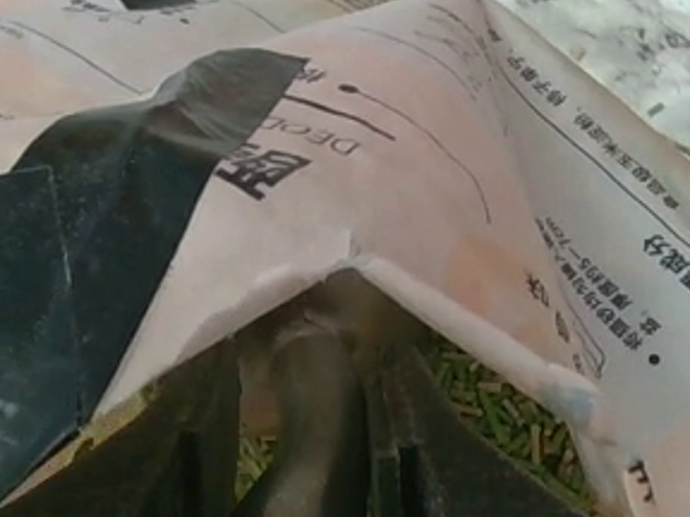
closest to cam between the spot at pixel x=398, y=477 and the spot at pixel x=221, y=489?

The spot at pixel x=398, y=477.

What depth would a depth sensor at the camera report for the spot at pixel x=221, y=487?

12.4 cm.

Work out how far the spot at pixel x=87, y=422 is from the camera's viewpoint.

11.5 cm.

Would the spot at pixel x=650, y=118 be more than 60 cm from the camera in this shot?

No.

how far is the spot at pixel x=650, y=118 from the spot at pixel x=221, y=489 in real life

18.3 cm.

